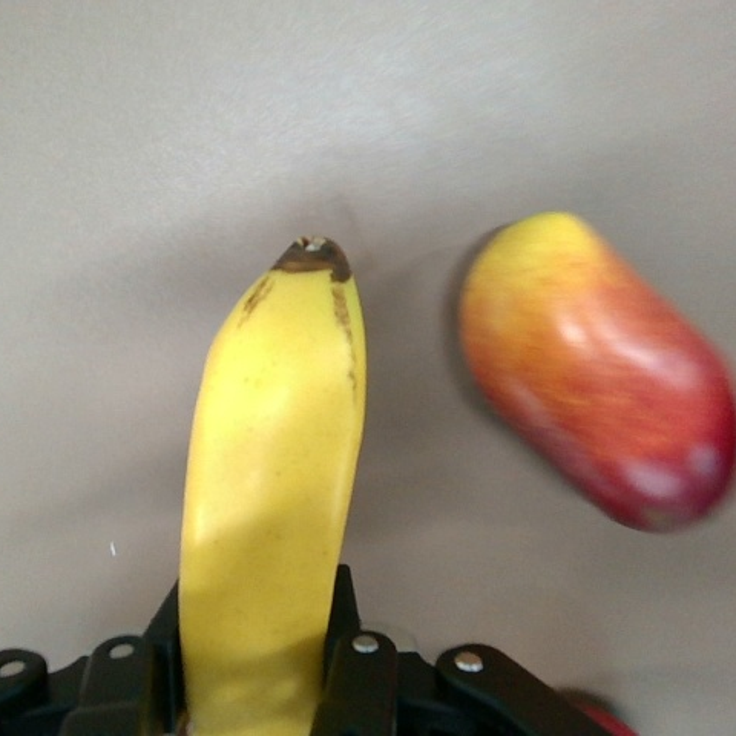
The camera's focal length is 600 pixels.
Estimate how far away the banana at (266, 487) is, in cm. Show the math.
Actual size ~ 3.3 cm
Edges: (186, 475), (348, 500)
Size in the image = sqrt((348 - 186)**2 + (500 - 475)**2) = 164 px
Depth = focal length * actual size / size in the image = 600 * 3.3 / 164 = 12.1 cm
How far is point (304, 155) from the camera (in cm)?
20.7
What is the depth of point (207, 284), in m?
0.22
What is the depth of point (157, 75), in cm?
20.1
